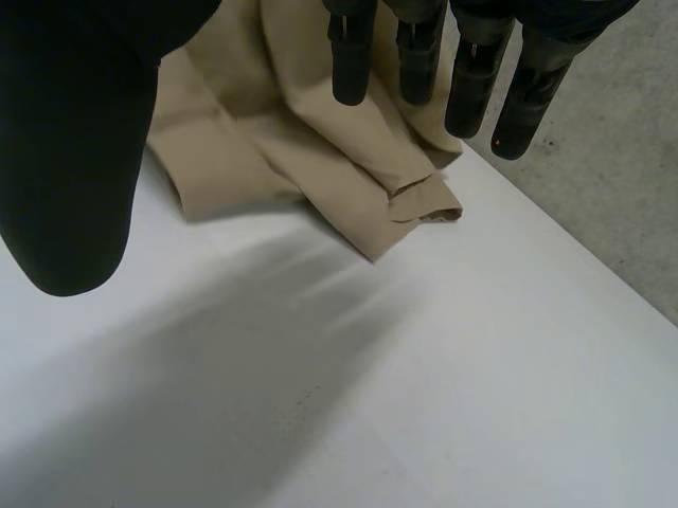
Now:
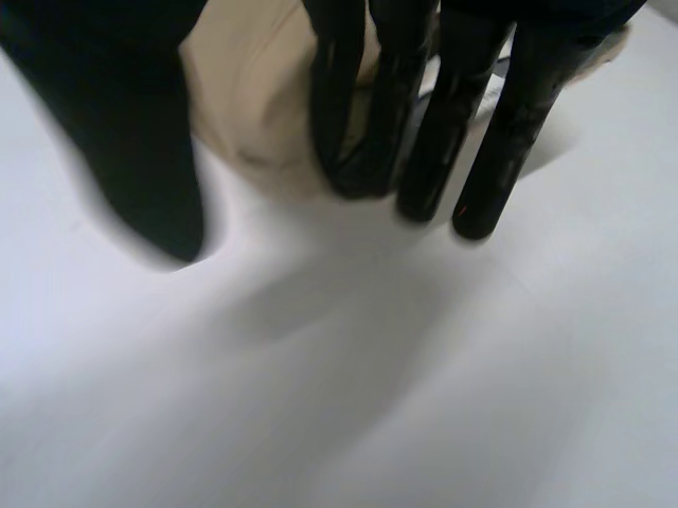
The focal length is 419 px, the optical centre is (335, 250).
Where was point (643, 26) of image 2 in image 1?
[482, 172]
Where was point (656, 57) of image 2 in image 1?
[495, 200]
